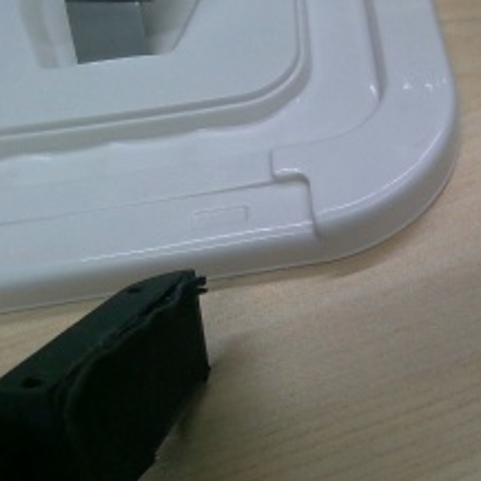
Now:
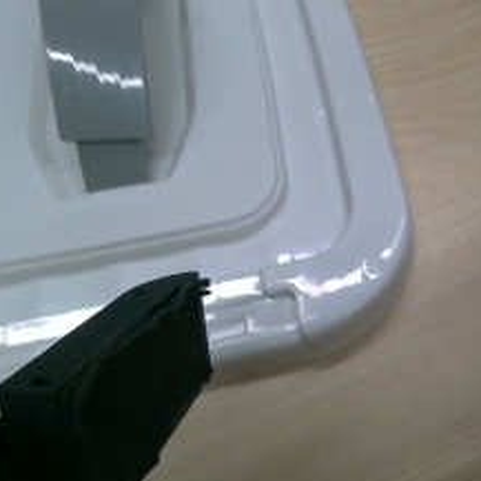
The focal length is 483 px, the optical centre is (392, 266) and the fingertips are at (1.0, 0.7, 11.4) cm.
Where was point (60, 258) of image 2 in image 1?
[42, 129]
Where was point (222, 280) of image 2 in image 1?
[225, 163]
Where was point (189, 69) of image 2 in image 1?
out of view
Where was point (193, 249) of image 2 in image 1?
[196, 130]
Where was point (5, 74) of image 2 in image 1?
out of view
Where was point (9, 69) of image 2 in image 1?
out of view
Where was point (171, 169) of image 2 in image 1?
[177, 41]
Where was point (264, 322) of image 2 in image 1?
[271, 213]
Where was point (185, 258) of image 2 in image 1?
[185, 140]
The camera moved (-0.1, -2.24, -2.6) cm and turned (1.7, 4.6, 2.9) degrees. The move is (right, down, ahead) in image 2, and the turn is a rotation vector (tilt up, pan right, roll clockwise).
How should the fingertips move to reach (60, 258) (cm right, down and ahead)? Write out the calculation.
In image 1: (42, 129)
Lens distortion: small
Corrected for the turn = (42, 129) rotated by (-1.7, -4.6, -2.9) degrees = (-25, 156)
Parallax in y = 156 − 258 = -102 px
Pixels from centre = 156 − 266 = -110 px
Depth = (focal length × move down − pixels from centre × move ahead) ÷ parallax = (483 × (-2.24) − (-110) × (-2.6)) ÷ (-102) = (-1081.92 − 286) ÷ (-102) = -1367.92 ÷ (-102) = 13.4 cm
Right of the camera = (x − centre x) × depth ÷ focal length = (60 − 392) × 13.4 ÷ 483 = -9.2 cm
Down from the camera = (y − centre y) × depth ÷ focal length = (258 − 266) × 13.4 ÷ 483 = -0.2 cm
From the fingertips = (right, down, depth) − fingertips = (-9.2, -0.2, 13.4) − (1.0, 0.7, 11.4) = (-10.2, -0.9, 2.0) cm
Between the fingers? no
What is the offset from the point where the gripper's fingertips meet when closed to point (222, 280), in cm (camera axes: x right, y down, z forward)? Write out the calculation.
In image 1: (225, 163)
Lens distortion: small
Corrected for the turn = (225, 163) rotated by (-1.7, -4.6, -2.9) degrees = (177, 185)
Parallax in y = 185 − 280 = -95 px
Pixels from centre = 185 − 266 = -81 px
Depth = (focal length × move down − pixels from centre × move ahead) ÷ parallax = (483 × (-2.24) − (-81) × (-2.6)) ÷ (-95) = (-1081.92 − 210.6) ÷ (-95) = -1292.52 ÷ (-95) = 13.6 cm
Right of the camera = (x − centre x) × depth ÷ focal length = (222 − 392) × 13.6 ÷ 483 = -4.8 cm
Down from the camera = (y − centre y) × depth ÷ focal length = (280 − 266) × 13.6 ÷ 483 = 0.4 cm
From the fingertips = (right, down, depth) − fingertips = (-4.8, 0.4, 13.6) − (1.0, 0.7, 11.4) = (-5.8, -0.3, 2.2) cm
Between the fingers? no
